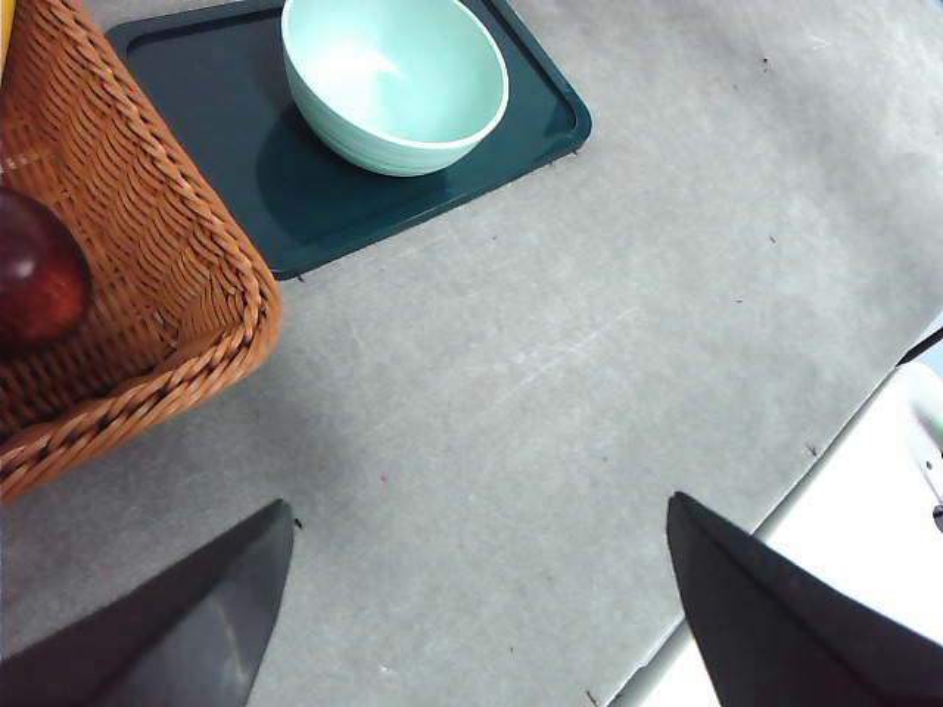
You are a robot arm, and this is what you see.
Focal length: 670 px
| the apple left-right relation to gripper | Left |
| the apple ahead of fingertips along the gripper's pointing direction | 12.7 cm |
| Vertical TCP aim correction toward the apple (wrist cam) | Up |
